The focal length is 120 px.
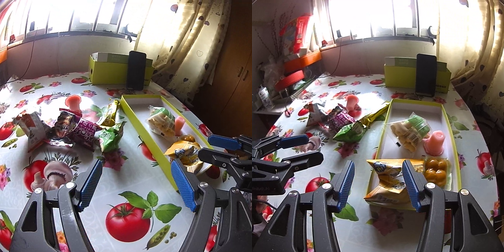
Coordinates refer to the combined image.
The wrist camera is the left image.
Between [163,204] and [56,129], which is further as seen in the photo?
[56,129]

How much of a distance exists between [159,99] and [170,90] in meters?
0.49

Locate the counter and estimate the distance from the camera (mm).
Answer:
(101, 209), 144 mm

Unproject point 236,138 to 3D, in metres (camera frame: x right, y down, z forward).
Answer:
(0.173, 0.018, 0.126)

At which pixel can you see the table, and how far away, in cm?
(97, 197), 15.7 cm

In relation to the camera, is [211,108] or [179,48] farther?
[211,108]

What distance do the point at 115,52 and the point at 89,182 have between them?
0.72m

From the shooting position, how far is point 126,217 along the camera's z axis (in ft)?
0.46

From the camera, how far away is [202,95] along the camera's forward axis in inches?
35.27

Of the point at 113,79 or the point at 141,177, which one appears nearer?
the point at 141,177

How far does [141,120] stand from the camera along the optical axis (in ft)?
1.05

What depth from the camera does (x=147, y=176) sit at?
20.3 centimetres

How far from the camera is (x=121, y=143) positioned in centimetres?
24.8

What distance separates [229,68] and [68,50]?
1159 millimetres

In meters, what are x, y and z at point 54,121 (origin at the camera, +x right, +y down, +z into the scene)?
(-0.174, -0.011, 0.251)

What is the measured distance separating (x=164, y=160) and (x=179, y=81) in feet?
2.79

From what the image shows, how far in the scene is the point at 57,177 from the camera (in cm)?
16.3

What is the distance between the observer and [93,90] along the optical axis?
15.75 inches

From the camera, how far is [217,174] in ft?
0.73

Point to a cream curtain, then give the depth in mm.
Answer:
(185, 44), 591 mm
